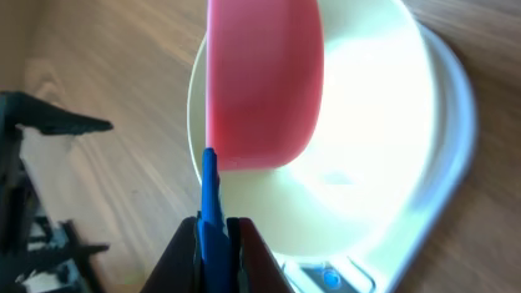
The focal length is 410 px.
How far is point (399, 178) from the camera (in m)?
0.236
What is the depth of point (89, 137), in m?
0.642
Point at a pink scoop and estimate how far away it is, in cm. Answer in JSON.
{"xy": [264, 82], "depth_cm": 11.3}
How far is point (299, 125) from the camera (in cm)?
11.8
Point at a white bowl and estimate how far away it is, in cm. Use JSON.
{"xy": [322, 203], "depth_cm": 26.8}
